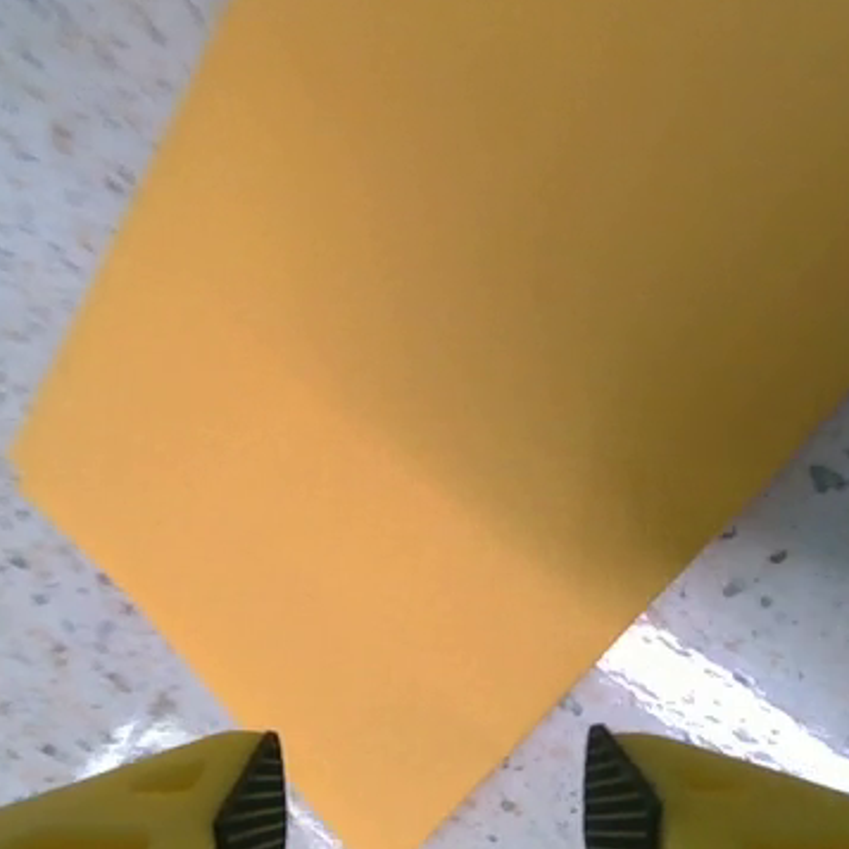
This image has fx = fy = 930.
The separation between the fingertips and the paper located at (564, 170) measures 0.07 meters.
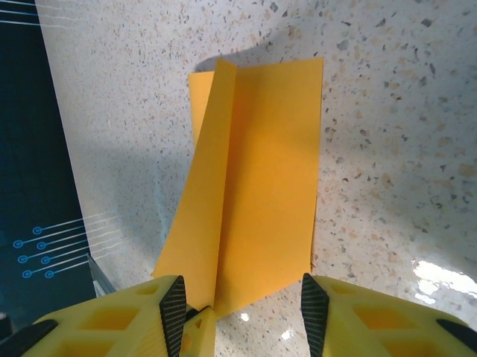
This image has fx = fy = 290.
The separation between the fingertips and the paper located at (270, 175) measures 0.07 meters.
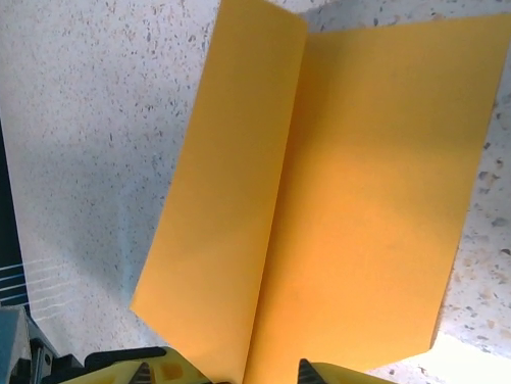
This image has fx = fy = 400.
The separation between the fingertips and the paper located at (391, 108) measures 0.10 meters.
